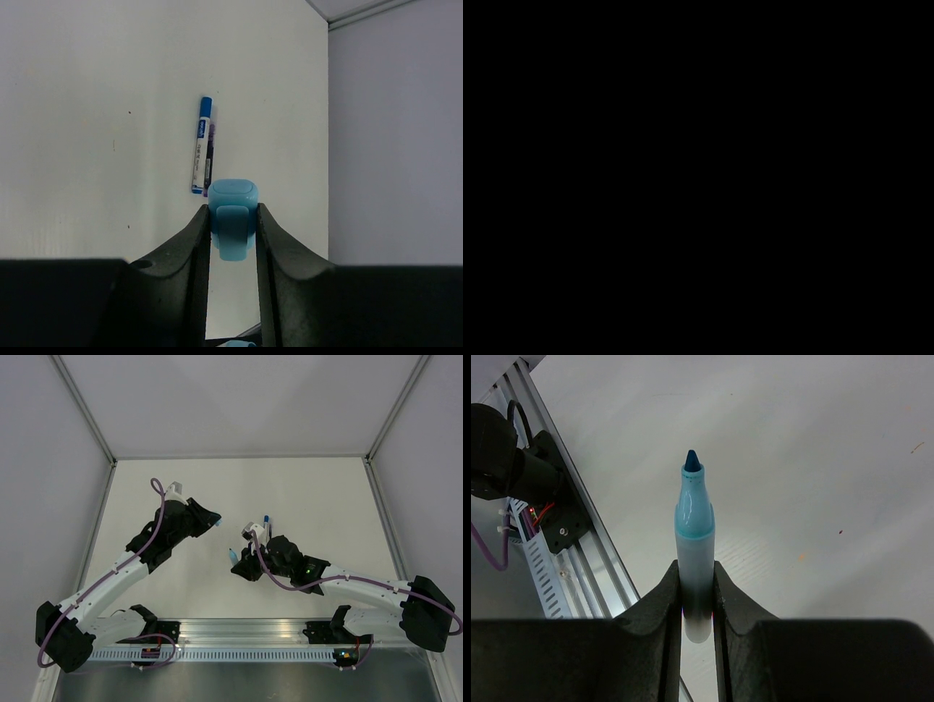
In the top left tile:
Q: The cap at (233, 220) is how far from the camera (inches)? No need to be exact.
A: ~5 inches
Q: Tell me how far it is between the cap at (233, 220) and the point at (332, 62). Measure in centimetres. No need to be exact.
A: ~83 centimetres
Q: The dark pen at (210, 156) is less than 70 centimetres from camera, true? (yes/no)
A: yes
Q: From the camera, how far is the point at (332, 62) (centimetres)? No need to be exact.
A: ~82 centimetres
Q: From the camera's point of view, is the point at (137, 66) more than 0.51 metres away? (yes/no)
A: no
